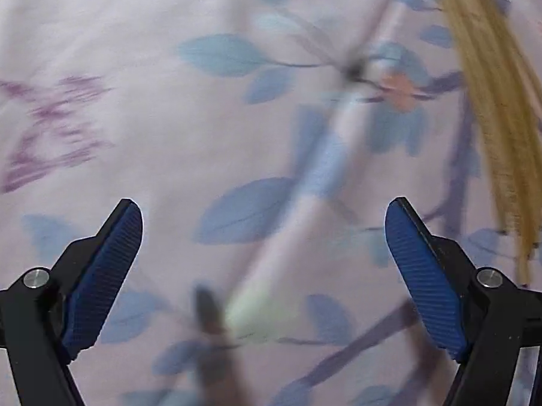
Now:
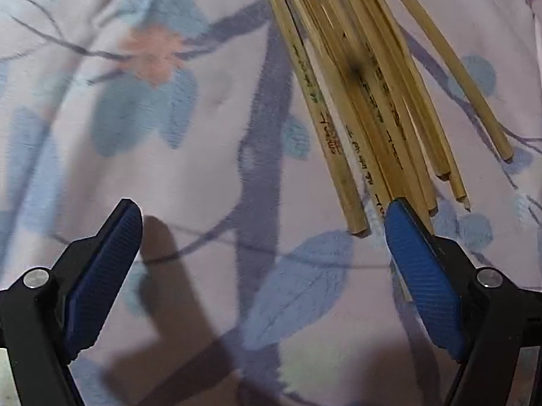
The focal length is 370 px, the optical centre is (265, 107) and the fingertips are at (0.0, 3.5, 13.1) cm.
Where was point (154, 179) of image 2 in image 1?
[401, 174]
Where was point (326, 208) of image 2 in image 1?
[487, 212]
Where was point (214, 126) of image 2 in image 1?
[434, 148]
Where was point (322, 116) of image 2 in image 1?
[490, 153]
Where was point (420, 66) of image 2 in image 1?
[540, 134]
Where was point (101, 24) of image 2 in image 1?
[365, 61]
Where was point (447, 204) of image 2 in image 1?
out of view
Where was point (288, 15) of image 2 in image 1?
[477, 84]
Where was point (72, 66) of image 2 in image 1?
[344, 85]
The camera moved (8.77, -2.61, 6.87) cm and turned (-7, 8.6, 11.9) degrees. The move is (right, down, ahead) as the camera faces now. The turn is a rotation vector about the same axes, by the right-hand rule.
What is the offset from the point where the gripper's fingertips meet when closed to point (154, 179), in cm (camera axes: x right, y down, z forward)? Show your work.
Match in image 1: (401, 174)
Lens distortion: too large to triangulate
Estimated depth ≈ 12.9 cm
Right of the camera ≈ -4.1 cm
Down from the camera ≈ 2.6 cm
From the fingertips = (right, down, depth) - fingertips = (-4.1, 2.6, 12.9) - (0.0, 3.5, 13.1) = (-4.1, -0.9, -0.2) cm
Between the fingers? maybe
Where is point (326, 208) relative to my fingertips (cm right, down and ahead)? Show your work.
Match in image 1: (487, 212)
Lens distortion: too large to triangulate
Estimated depth ≈ 13.9 cm
Right of the camera ≈ 2.3 cm
Down from the camera ≈ 4.0 cm
From the fingertips = (right, down, depth) - fingertips = (2.3, 4.0, 13.9) - (0.0, 3.5, 13.1) = (2.3, 0.5, 0.8) cm
Between the fingers? maybe
